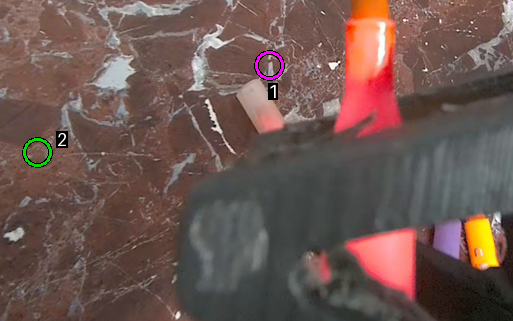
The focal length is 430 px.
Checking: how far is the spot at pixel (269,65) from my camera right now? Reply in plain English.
About 10.1 inches from the camera.
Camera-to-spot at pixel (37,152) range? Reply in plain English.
The spot at pixel (37,152) sits about 8.9 inches away.
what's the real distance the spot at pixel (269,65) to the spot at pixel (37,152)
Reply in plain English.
Approximately 4.6 inches.
